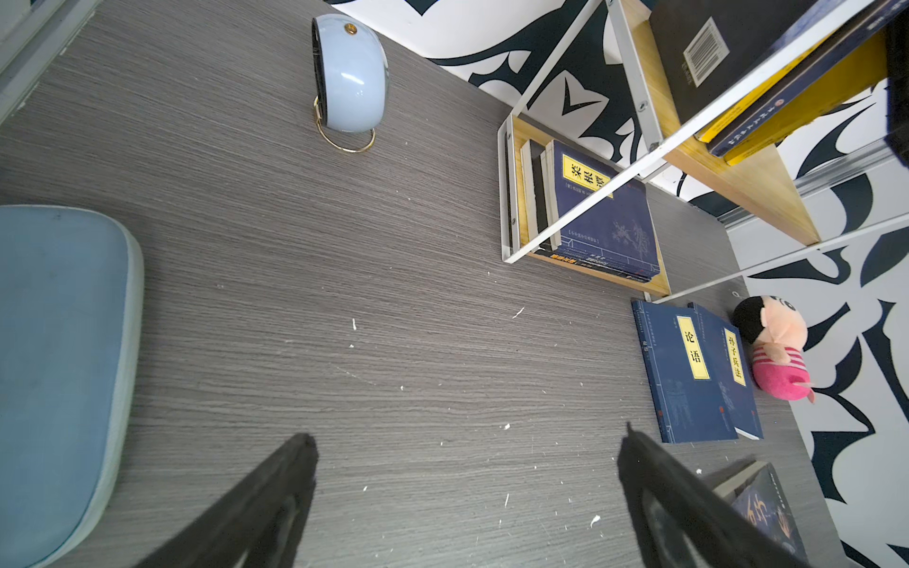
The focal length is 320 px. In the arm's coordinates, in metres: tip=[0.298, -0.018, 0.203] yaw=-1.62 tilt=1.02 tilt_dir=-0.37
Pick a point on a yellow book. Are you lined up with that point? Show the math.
Yellow book: at (838, 85)
Going straight down, the gripper lands at: (348, 450)
Offset right in the picture ≈ 0.255 m
Offset up in the picture ≈ 0.215 m
Picture right, in the arm's axes = (cos(yaw), sin(yaw)) = (cos(-1.62), sin(-1.62)) = (-0.049, -0.999)
Picture up, in the arm's axes = (-sin(yaw), cos(yaw)) = (0.999, -0.049)
Move = offset right × picture right + offset up × picture up = 0.255 × (-0.049, -0.999) + 0.215 × (0.999, -0.049) = (0.202, -0.265) m
New position = tip + move = (0.298, -0.018) + (0.202, -0.265) = (0.500, -0.283) m
Length of the move = √(0.202² + (-0.265)²) = 0.333 m
Lined up (within 0.02 m)? 0.333 ≥ 0.02, so no
